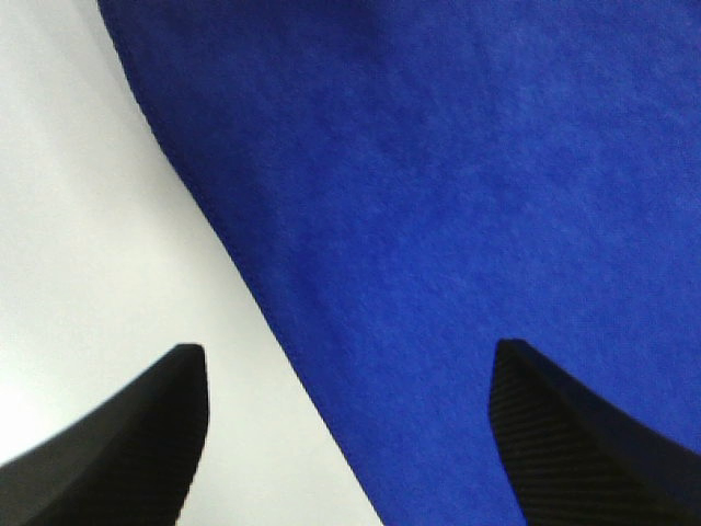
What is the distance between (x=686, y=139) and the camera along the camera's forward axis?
0.820 ft

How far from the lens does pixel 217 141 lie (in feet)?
0.693

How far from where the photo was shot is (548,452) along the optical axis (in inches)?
3.69

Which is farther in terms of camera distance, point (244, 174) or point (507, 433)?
point (244, 174)

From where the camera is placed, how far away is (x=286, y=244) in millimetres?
229

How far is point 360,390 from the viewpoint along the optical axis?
0.258 metres

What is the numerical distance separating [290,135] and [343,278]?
0.067m

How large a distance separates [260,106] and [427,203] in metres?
0.082

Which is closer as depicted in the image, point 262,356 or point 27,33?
point 27,33

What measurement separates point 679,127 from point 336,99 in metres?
0.158

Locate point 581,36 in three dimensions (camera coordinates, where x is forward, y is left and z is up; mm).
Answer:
(228, -97, 84)

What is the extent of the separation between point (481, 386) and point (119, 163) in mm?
194

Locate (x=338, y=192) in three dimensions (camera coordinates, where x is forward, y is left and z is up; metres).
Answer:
(0.227, 0.004, 0.020)

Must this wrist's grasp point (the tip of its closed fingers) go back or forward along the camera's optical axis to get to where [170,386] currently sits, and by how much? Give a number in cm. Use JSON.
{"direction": "back", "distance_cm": 2.4}

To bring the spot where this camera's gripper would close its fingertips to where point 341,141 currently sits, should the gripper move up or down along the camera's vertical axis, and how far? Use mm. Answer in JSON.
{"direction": "up", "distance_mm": 71}

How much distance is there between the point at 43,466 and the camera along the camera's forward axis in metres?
0.072

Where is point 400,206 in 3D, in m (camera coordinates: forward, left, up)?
(0.234, -0.022, 0.014)

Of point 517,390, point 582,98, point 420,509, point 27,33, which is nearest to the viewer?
point 517,390

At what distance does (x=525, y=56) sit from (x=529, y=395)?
0.168 meters

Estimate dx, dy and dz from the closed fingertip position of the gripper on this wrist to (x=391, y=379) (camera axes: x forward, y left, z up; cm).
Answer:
(13.8, -2.1, -3.6)

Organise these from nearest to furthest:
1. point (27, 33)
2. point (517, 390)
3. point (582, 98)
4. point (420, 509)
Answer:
1. point (517, 390)
2. point (27, 33)
3. point (582, 98)
4. point (420, 509)

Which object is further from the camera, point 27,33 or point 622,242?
point 622,242

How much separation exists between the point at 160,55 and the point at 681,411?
0.314 metres

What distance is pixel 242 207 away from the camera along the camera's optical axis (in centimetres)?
22.1

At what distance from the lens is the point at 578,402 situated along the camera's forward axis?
0.090m

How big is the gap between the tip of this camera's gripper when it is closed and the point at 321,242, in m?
0.116

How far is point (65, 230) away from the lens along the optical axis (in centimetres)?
21.1
